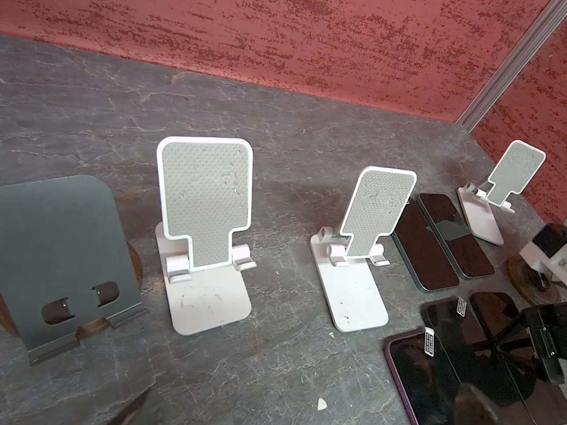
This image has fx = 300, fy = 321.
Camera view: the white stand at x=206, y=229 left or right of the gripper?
left
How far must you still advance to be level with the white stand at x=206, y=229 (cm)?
14.5
